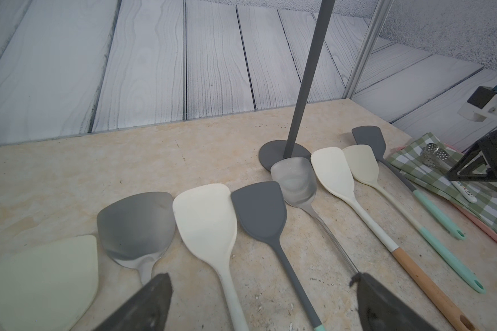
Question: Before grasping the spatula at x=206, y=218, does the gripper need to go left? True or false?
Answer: True

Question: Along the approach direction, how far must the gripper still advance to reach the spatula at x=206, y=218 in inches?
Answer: 6.4

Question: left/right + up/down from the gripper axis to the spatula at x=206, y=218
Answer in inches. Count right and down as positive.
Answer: (-3.0, 3.9)

